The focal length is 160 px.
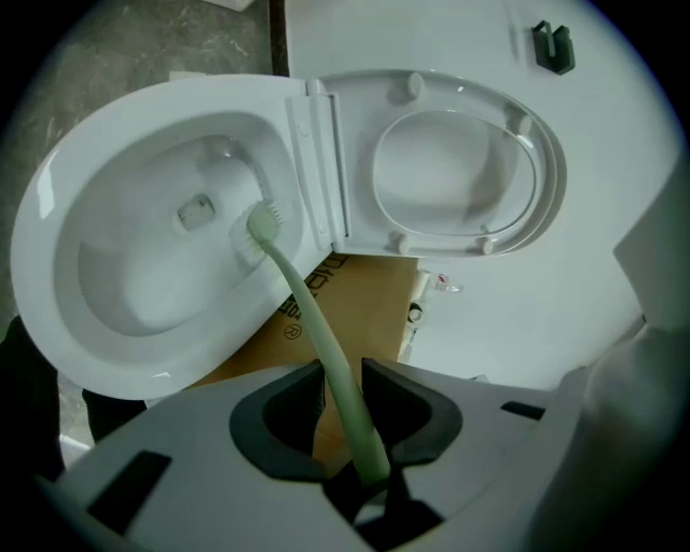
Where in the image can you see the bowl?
(129, 302)

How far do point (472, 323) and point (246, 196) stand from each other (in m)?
1.00

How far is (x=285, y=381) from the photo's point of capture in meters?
0.07

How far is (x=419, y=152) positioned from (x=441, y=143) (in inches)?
1.90

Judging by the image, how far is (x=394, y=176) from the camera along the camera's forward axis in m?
0.30

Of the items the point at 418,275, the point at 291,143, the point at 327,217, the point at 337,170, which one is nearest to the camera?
the point at 291,143

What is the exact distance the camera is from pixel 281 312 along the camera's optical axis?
33.2cm

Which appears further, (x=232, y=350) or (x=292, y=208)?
(x=292, y=208)

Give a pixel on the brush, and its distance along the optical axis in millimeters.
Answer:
(320, 339), 102 millimeters

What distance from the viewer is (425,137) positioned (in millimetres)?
236

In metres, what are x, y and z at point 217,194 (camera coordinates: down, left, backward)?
(-0.188, 0.282, -0.284)

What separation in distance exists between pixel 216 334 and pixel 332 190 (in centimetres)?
34.2

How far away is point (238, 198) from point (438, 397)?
44.2cm

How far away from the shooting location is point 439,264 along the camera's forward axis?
58.5 centimetres

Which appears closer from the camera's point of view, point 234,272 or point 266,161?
point 266,161

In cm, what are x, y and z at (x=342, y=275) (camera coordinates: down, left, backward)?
(-0.9, 0.5, -40.5)

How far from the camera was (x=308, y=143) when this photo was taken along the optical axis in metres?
0.24

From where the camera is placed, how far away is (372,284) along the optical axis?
38.0cm

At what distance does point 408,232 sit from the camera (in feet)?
1.15
